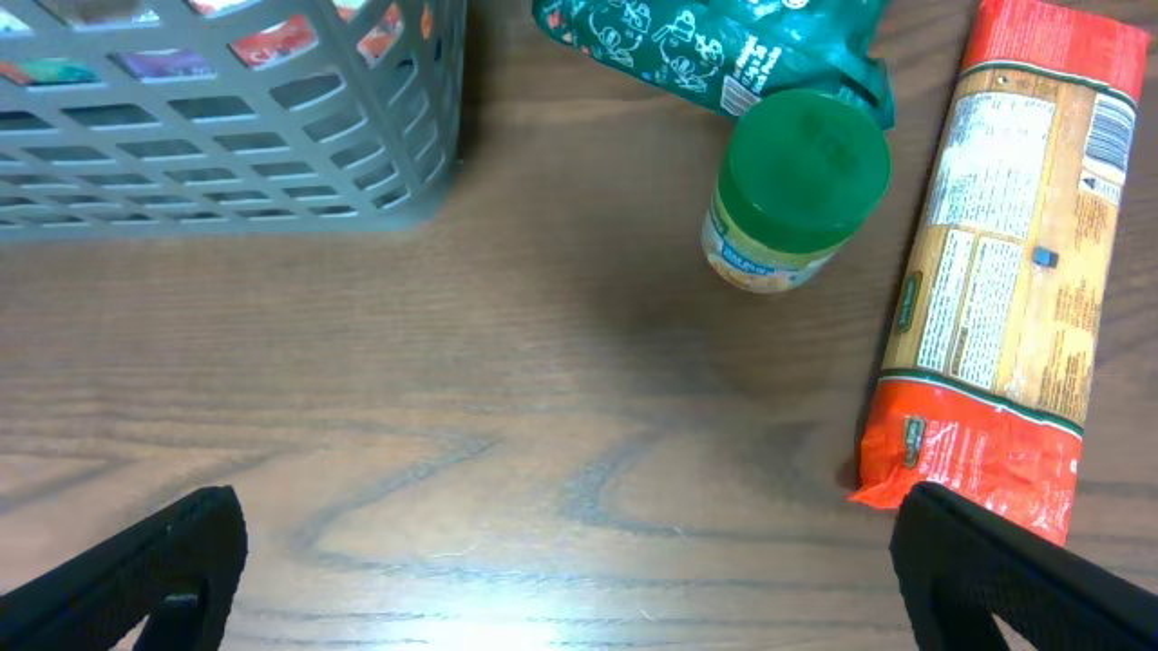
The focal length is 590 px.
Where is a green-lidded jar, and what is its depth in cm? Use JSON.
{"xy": [806, 169], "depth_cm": 23.7}
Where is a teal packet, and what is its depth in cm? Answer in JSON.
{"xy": [726, 51], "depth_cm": 28.2}
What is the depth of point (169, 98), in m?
0.182
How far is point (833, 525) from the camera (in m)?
0.275
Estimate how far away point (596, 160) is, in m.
0.337
